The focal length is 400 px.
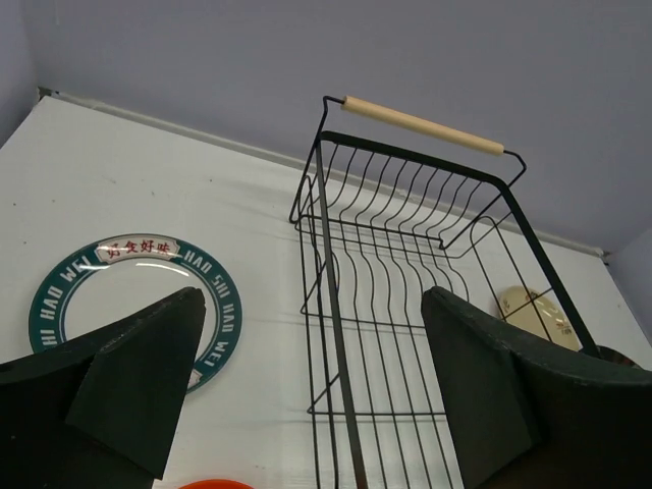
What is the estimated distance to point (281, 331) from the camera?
18.81 inches

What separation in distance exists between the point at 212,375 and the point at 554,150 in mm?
667

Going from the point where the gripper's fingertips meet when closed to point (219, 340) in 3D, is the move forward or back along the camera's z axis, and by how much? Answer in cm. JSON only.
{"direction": "forward", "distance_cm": 28.2}

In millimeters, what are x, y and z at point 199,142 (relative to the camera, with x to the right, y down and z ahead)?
(-206, -172, 630)

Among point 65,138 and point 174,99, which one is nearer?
point 65,138

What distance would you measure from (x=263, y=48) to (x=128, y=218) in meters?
0.298

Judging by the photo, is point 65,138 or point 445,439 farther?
point 65,138

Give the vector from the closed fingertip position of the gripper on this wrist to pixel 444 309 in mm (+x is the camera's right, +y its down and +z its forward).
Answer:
(43, 2, -23)

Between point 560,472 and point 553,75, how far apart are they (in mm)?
678

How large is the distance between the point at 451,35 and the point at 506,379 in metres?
0.584

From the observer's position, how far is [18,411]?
6.2 cm

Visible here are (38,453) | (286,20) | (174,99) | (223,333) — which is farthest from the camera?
(174,99)

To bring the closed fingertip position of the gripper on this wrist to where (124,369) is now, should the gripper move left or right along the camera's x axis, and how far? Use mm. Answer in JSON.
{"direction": "left", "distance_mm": 42}

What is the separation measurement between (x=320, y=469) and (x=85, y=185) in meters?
0.437

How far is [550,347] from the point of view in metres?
0.087

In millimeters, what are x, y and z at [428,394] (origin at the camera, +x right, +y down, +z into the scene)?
(125, 181, 498)

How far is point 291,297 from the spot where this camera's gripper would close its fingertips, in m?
0.369

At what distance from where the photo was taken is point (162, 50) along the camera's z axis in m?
0.557

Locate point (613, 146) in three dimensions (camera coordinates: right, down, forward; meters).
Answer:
(0.501, -0.183, 0.693)

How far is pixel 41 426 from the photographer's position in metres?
0.067

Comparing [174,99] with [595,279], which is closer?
[174,99]

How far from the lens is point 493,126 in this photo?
0.660 metres

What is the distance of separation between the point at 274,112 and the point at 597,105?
0.518 m

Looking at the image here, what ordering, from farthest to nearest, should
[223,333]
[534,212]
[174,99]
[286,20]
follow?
[534,212] > [174,99] > [286,20] > [223,333]

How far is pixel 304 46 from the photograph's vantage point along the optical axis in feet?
1.827

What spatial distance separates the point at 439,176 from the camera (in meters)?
0.740

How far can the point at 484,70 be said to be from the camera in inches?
23.15
